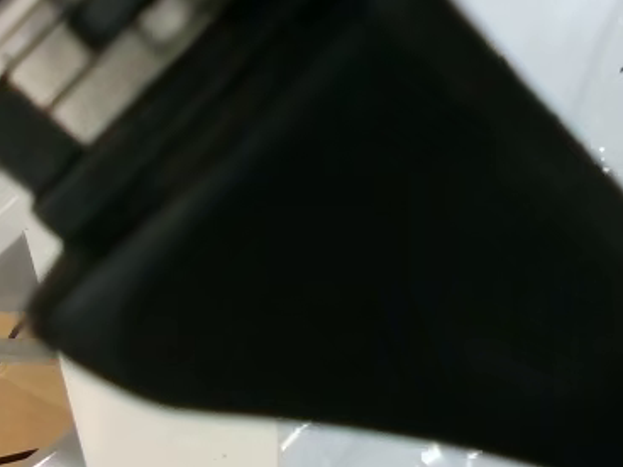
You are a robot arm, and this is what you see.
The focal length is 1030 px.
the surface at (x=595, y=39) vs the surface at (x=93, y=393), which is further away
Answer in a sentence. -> In terms of distance to the camera, between the surface at (x=595, y=39) and the surface at (x=93, y=393) the larger belongs to the surface at (x=93, y=393).
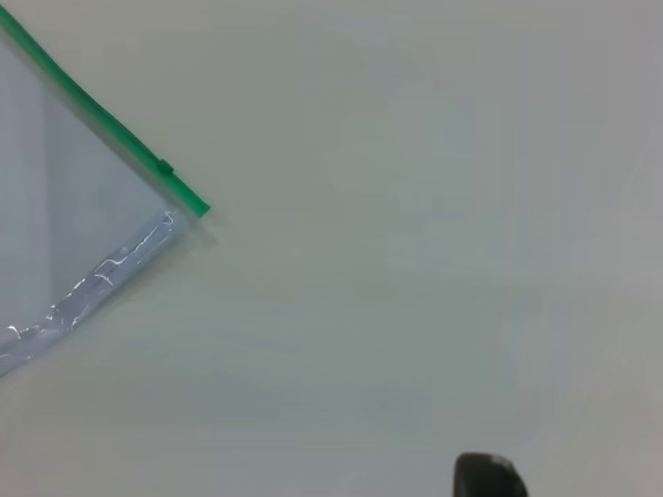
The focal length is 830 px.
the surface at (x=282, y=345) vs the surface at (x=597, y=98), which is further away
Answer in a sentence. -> In terms of distance to the camera, between the surface at (x=282, y=345) and the surface at (x=597, y=98) the larger belongs to the surface at (x=597, y=98).
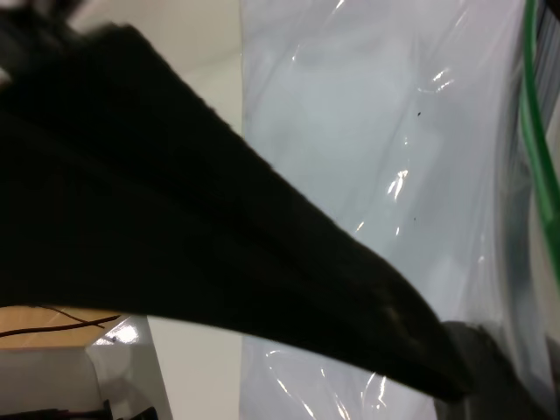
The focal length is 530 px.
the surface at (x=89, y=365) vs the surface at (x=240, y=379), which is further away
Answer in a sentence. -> In terms of distance to the camera, between the surface at (x=89, y=365) and the surface at (x=240, y=379) the larger belongs to the surface at (x=89, y=365).
